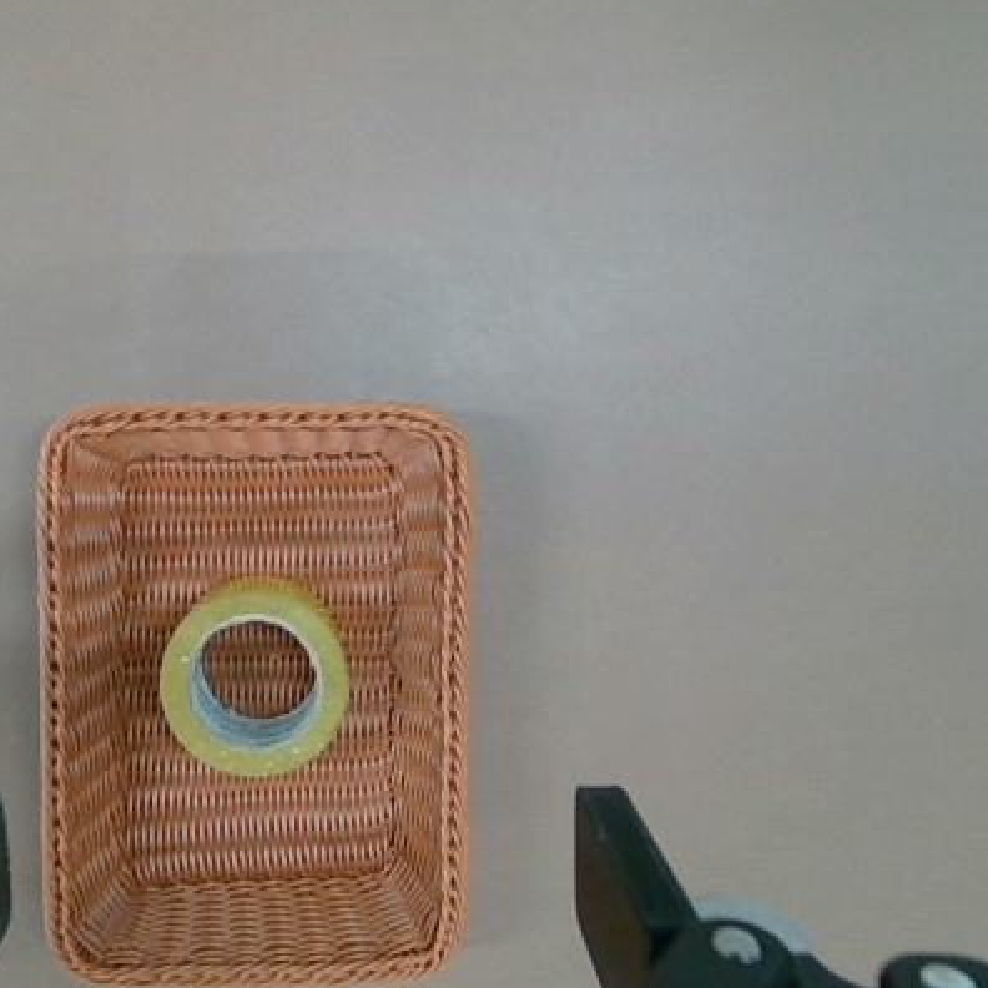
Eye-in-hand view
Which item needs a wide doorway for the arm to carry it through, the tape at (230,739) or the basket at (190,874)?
the basket
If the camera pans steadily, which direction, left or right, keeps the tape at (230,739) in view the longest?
left
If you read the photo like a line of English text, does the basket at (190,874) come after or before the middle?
before
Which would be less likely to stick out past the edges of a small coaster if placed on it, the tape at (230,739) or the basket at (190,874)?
the tape
